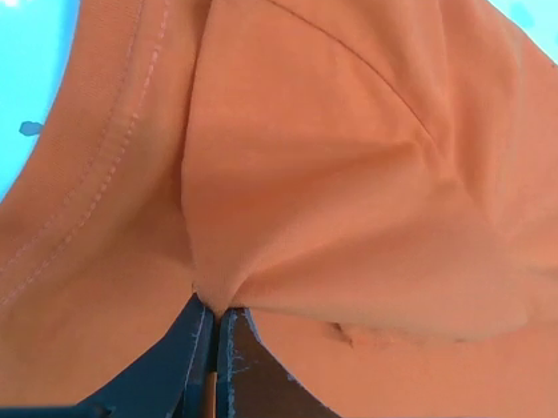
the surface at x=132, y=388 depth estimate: 3.1 in
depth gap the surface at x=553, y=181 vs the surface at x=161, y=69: 3.5 in
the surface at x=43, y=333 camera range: 7.2 in
